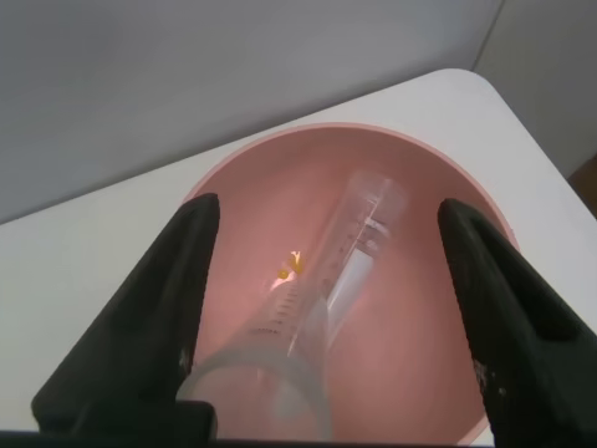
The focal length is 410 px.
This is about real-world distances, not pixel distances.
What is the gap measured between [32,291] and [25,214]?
0.06 m

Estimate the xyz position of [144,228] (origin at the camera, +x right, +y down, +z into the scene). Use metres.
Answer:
(-0.097, 0.003, 0.254)

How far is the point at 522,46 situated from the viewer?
328 mm

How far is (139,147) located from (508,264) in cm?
22.5

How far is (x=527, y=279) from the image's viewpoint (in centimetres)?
8.7

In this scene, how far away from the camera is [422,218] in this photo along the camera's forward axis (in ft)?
0.66

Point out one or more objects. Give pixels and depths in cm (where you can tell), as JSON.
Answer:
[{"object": "small clear round-bottomed test tube", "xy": [328, 280]}, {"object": "yellow-orange trace", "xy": [292, 261], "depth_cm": 22.8}]

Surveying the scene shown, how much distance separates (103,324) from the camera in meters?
0.08

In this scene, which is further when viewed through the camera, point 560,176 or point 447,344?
point 560,176

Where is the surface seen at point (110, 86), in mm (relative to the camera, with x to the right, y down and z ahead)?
(-97, -71, 207)

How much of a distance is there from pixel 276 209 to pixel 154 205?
3.65 inches

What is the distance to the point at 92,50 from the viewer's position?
0.19 meters

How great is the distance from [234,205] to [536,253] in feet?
0.58

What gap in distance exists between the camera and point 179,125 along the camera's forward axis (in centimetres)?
25.0

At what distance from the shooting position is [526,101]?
0.42 m

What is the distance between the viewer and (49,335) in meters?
0.23

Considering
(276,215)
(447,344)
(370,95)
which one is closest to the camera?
(447,344)

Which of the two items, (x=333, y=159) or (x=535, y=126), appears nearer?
(x=333, y=159)
